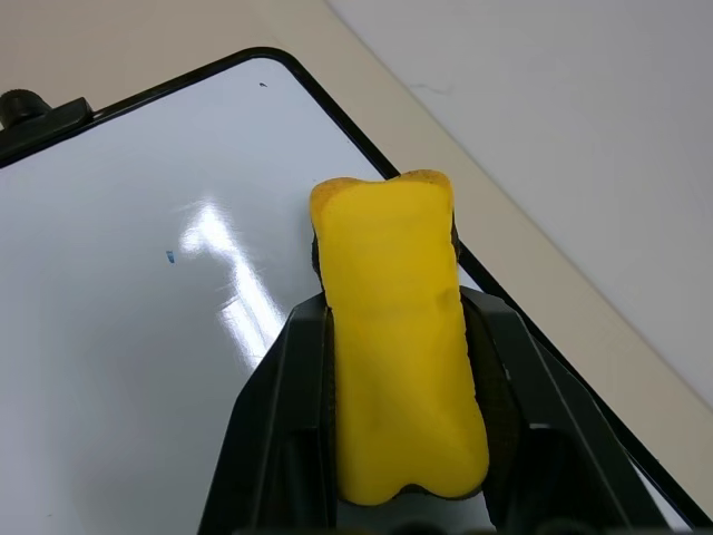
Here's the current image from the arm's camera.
The vector from the surface at <133, 124> to the surface at <370, 263> has a length of 8.9 centimeters.
The segment joining the surface at <311, 129> and the eraser at <399, 357> has a length of 7.7 centimeters.
In this photo, of the eraser at <399, 357> and the surface at <133, 124>, the more distant one is the surface at <133, 124>.
The distance from the camera to the surface at <305, 261> minus the distance to the surface at <343, 395> comes out to 3.9 centimeters.
